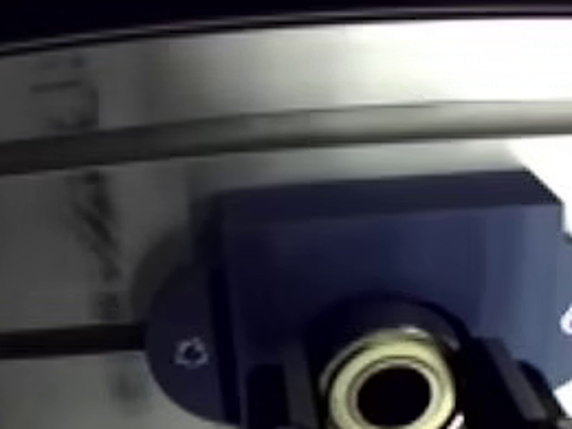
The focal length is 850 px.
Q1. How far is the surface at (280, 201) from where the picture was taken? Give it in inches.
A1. 7.4in

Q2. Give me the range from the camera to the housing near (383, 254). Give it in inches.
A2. 7.1in

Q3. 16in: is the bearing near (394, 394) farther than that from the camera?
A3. no

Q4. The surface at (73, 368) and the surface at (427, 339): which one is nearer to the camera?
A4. the surface at (427, 339)

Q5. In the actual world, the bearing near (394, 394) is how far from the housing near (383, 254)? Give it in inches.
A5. 1.2in

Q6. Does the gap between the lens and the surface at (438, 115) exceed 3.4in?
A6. yes

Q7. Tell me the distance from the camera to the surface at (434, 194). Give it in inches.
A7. 7.4in

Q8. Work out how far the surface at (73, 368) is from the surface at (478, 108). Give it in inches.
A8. 4.8in

